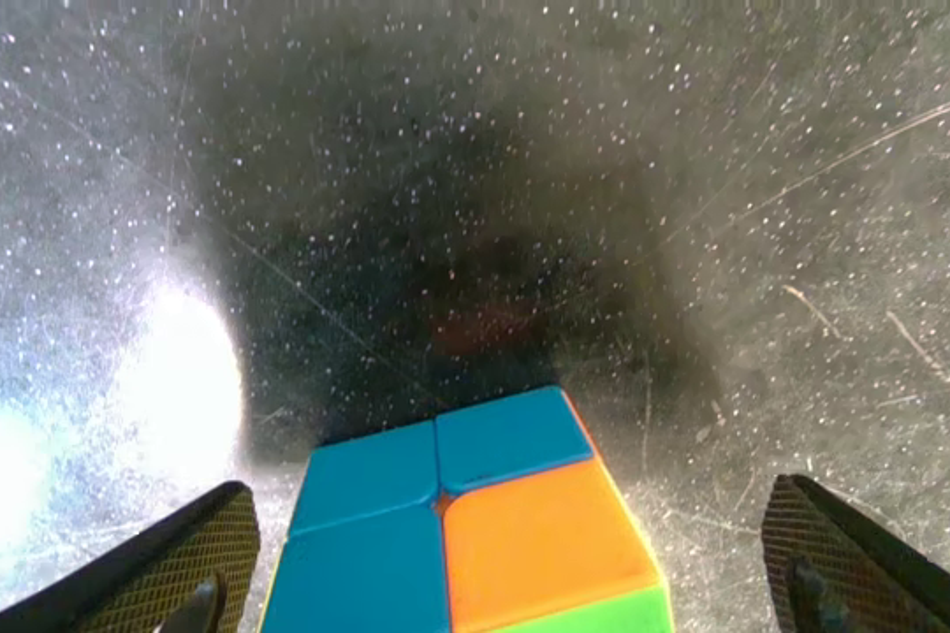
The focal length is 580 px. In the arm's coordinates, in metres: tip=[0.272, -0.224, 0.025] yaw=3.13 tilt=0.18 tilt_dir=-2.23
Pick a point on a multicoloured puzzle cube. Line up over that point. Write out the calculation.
Multicoloured puzzle cube: at (463, 533)
Going straight down, the gripper lands at: (466, 463)
Gap right in the picture ≈ -0.003 m
Gap up in the picture ≈ 0.012 m (measured in the arm's xy plane; from this camera angle, the point appears below the landing spot)
Picture right, in the arm's axes = (cos(yaw), sin(yaw)) = (cos(3.13), sin(3.13)) = (-1.000, 0.012)
Picture up, in the arm's axes = (-sin(yaw), cos(yaw)) = (-0.012, -1.000)
Move = gap right × picture right + gap up × picture up = -0.003 × (-1.000, 0.012) + 0.012 × (-0.012, -1.000) = (0.003, -0.012) m
Goal = tip + move = (0.272, -0.224) + (0.003, -0.012) = (0.275, -0.236) m
Distance to move = √(0.003² + (-0.012)²) = 0.012 m
Lined up already (within 0.02 m)? 0.012 < 0.02, so yes
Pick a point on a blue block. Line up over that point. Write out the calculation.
Blue block: at (509, 438)
Going straight down, the gripper lands at: (466, 463)
Gap right in the picture ≈ 0.006 m
Gap up in the picture ≈ 0.015 m
Picture right, in the arm's axes = (cos(yaw), sin(yaw)) = (cos(3.13), sin(3.13)) = (-1.000, 0.012)
Picture up, in the arm's axes = (-sin(yaw), cos(yaw)) = (-0.012, -1.000)
Move = gap right × picture right + gap up × picture up = 0.006 × (-1.000, 0.012) + 0.015 × (-0.012, -1.000) = (-0.006, -0.015) m
Goal = tip + move = (0.272, -0.224) + (-0.006, -0.015) = (0.266, -0.239) m
Distance to move = √((-0.006)² + (-0.015)²) = 0.016 m
Lined up already (within 0.02 m)? 0.016 < 0.02, so yes
